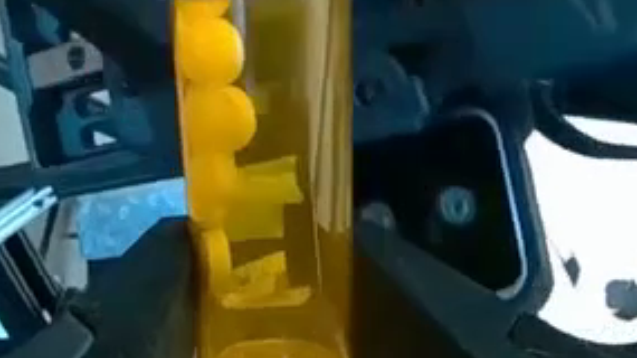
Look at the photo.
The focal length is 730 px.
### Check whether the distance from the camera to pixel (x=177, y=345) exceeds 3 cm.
yes

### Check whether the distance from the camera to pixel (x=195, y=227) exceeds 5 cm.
yes

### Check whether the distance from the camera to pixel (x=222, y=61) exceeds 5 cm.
yes

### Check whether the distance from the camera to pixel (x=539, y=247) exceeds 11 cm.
yes

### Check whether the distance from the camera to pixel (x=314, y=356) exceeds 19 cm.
no

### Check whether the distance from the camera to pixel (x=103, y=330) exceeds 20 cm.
no

